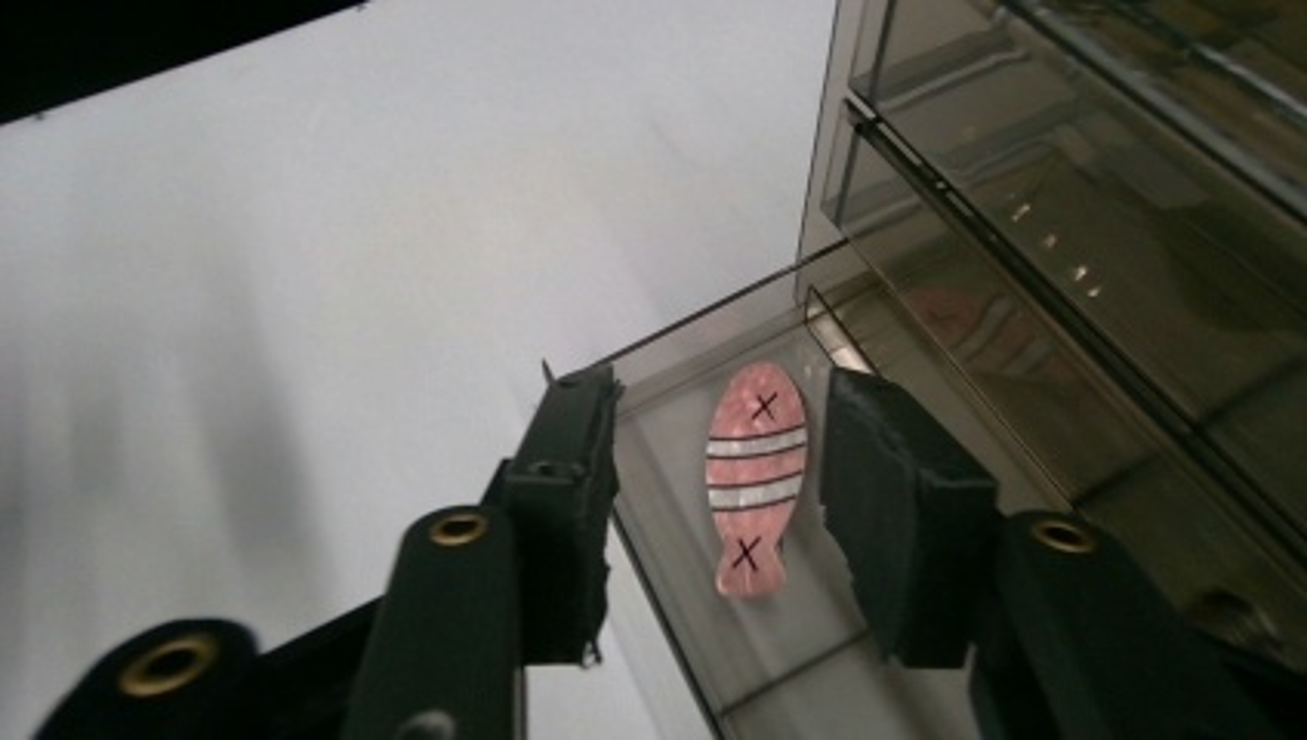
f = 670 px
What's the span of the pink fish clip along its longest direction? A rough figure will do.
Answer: ~6 centimeters
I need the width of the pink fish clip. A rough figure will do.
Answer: ~2 centimeters
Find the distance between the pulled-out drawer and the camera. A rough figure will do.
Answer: ~14 centimeters
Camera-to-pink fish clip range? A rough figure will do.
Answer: ~16 centimeters
